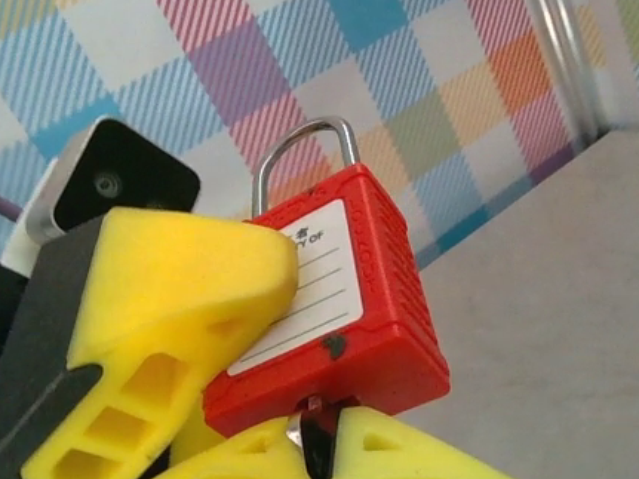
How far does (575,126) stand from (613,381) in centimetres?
51.0

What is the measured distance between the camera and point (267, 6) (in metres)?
0.624

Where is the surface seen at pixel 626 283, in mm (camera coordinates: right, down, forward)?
(267, 39, 505)

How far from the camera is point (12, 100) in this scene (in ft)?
1.779

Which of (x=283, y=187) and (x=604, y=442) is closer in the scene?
(x=604, y=442)

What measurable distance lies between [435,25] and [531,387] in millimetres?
459

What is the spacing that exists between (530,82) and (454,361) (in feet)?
1.479

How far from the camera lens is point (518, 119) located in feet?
2.597

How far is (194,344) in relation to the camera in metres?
0.096

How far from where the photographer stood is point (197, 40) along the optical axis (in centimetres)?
60.1

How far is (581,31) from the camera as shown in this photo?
2.524 ft

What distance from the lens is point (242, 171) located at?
64.5cm

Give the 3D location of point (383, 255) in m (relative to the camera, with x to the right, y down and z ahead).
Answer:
(0.011, 0.003, 0.098)

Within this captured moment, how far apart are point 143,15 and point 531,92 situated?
1.694 ft

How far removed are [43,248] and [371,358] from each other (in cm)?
7.6

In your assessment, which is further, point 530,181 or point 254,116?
point 530,181

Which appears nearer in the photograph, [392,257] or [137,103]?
[392,257]

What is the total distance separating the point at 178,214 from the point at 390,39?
2.096 feet

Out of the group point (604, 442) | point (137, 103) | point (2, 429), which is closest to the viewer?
point (2, 429)

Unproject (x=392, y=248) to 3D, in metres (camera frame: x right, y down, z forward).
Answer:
(0.013, 0.002, 0.105)

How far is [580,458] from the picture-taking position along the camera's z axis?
1.253 feet

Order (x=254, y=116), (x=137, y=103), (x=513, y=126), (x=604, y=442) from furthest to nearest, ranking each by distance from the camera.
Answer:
(x=513, y=126) → (x=254, y=116) → (x=137, y=103) → (x=604, y=442)

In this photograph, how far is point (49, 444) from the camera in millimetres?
95
